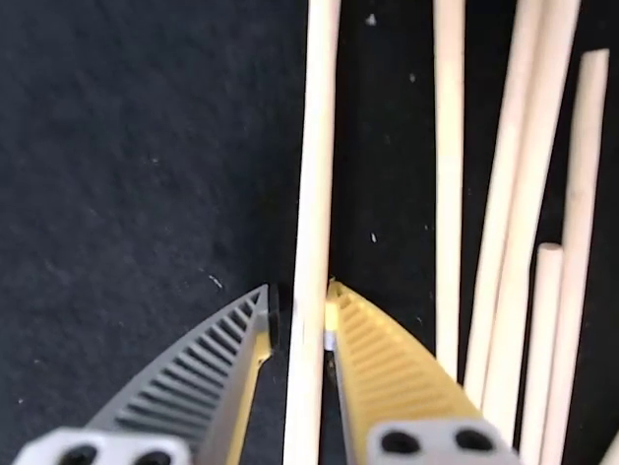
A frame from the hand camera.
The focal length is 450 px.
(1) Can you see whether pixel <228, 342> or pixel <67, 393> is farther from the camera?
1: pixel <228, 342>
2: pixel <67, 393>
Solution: 2
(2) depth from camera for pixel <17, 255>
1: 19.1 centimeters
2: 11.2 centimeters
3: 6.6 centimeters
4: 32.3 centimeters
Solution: 2
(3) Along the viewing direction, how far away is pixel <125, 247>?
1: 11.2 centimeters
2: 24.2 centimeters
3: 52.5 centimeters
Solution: 1
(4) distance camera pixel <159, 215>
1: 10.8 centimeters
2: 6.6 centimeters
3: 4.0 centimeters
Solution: 1
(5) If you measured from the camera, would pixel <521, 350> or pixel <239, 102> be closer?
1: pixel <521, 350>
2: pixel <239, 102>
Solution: 2
